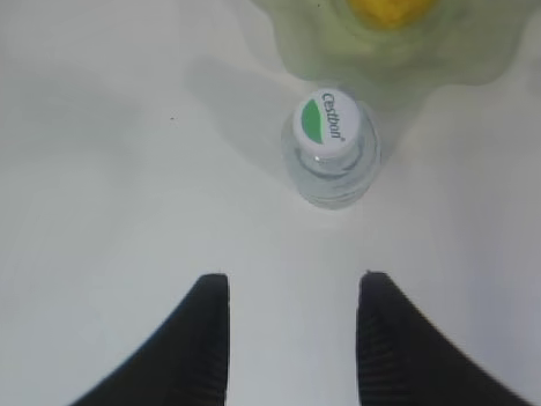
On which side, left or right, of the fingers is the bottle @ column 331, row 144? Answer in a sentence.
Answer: Pretty sure it's right.
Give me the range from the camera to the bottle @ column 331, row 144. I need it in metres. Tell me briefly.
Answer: Roughly 0.26 metres.
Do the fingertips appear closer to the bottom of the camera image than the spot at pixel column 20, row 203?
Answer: Yes.
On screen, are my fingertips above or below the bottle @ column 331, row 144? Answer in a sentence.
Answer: The fingertips appear below the bottle @ column 331, row 144 in the picture.
